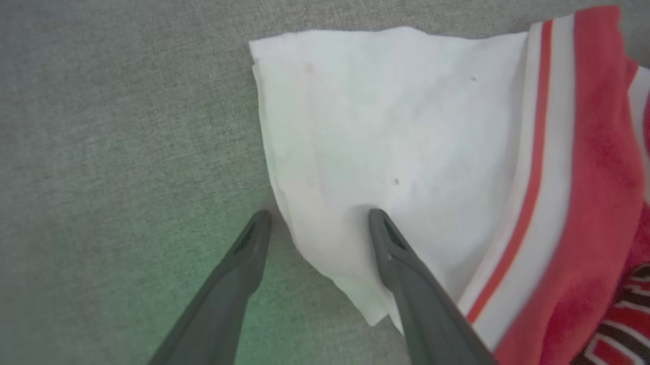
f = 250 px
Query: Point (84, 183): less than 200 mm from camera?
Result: yes
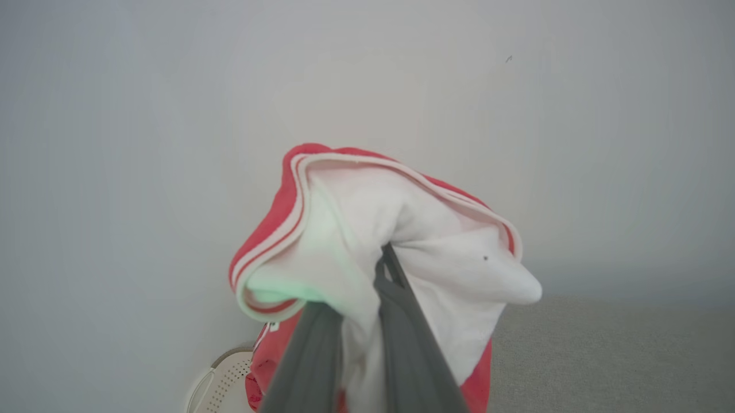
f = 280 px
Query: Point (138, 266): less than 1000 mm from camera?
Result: yes
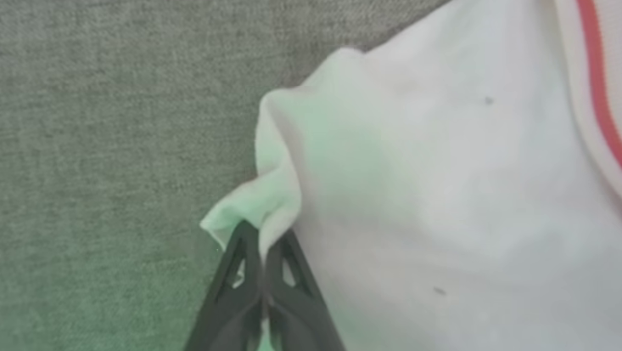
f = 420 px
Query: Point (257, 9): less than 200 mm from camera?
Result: yes
